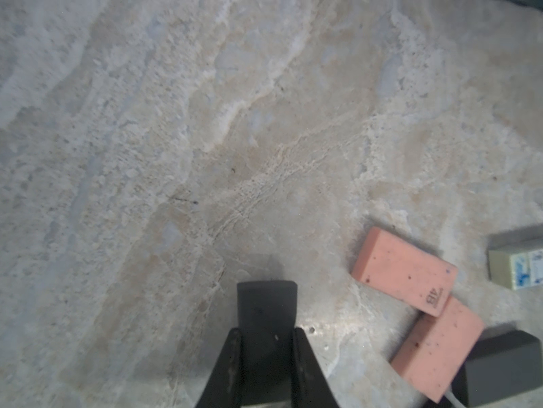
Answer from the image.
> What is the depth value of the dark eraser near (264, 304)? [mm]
Estimated at 89mm.
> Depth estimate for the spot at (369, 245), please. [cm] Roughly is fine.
11cm or so.
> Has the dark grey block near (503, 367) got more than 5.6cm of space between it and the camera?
Yes.
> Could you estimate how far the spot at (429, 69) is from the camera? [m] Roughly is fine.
0.11m.
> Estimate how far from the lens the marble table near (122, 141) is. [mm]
Maybe 94mm.
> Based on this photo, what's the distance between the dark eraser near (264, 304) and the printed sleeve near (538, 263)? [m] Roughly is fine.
roughly 0.13m
